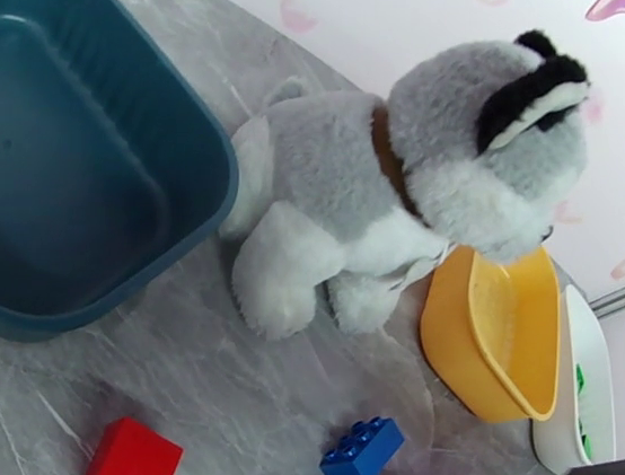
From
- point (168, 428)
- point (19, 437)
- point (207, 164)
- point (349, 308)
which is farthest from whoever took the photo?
point (349, 308)

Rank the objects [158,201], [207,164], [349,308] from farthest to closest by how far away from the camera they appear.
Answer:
[349,308], [158,201], [207,164]

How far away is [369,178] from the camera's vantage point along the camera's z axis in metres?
0.234

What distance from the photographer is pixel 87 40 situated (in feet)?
0.858

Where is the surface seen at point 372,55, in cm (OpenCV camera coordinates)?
(6.6, -20.0, 49.0)

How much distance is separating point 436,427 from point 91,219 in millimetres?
302

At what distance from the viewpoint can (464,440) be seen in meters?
0.375

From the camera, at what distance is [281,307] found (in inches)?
10.76

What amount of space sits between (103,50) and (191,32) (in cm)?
13.8

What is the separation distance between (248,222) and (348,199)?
2.96 inches

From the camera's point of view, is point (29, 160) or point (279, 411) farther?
point (279, 411)

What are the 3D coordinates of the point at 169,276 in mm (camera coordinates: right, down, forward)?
(-83, 22, 267)

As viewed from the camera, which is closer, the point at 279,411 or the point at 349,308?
the point at 279,411

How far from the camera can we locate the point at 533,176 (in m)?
0.190

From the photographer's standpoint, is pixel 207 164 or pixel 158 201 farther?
pixel 158 201

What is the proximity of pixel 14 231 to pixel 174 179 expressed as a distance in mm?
100

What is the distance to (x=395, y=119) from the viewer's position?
0.223 meters

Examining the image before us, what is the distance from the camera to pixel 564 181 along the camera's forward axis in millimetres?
194

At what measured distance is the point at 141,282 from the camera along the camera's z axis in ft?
0.600

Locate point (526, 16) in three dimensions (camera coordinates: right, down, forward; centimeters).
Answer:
(22.4, -24.0, 41.9)

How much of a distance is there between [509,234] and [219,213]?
143 mm

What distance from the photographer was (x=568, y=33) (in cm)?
42.2

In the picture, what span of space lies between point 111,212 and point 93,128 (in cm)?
6.1
